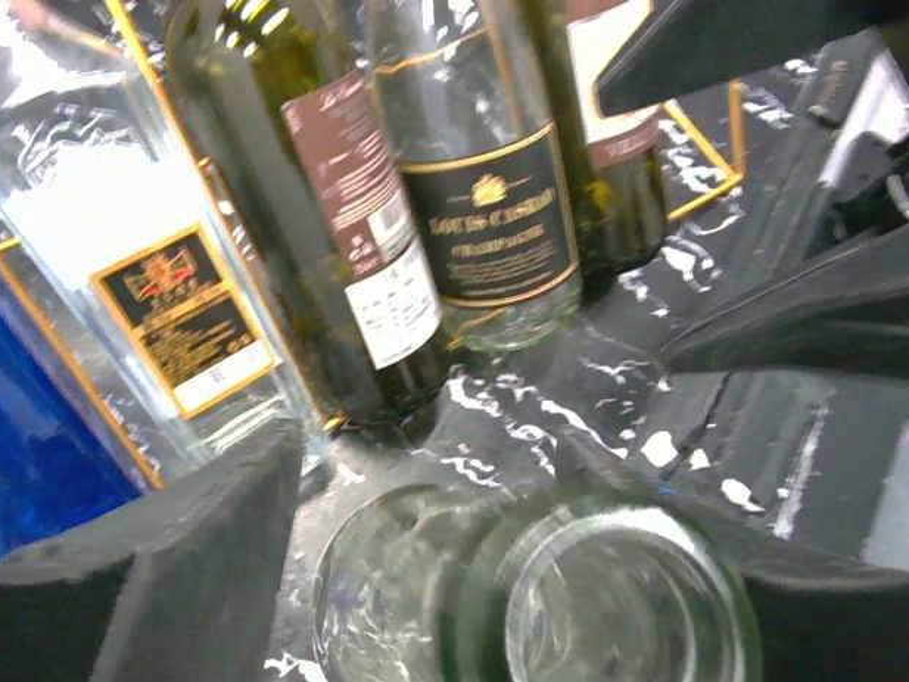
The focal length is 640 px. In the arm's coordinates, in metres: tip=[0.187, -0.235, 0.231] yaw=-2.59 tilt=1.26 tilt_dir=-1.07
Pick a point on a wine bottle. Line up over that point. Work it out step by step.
Wine bottle: pixel (261, 74)
Going straight down, the gripper lands at: (365, 536)
Offset right in the picture ~ -0.056 m
Offset up in the picture ~ 0.149 m
Picture right, in the arm's axes = (cos(yaw), sin(yaw)) = (cos(-2.59), sin(-2.59)) = (-0.852, -0.524)
Picture up, in the arm's axes = (-sin(yaw), cos(yaw)) = (0.524, -0.852)
Move = offset right * picture right + offset up * picture up = -0.056 * (-0.852, -0.524) + 0.149 * (0.524, -0.852) = (0.126, -0.098) m
New position = tip + move = (0.187, -0.235) + (0.126, -0.098) = (0.313, -0.333) m
Length of the move = sqrt(0.126**2 + (-0.098)**2) = 0.160 m
Lined up already (within 0.02 m)? 0.160 >= 0.02, so no
